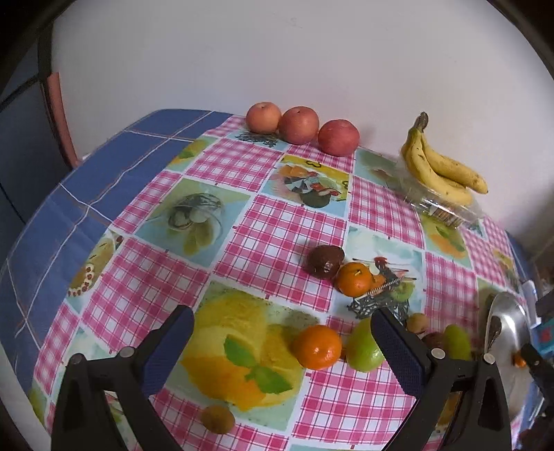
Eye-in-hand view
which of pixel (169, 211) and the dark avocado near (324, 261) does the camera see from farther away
pixel (169, 211)
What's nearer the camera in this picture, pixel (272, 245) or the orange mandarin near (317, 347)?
the orange mandarin near (317, 347)
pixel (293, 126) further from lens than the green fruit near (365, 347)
yes
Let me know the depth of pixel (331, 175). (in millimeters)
318mm
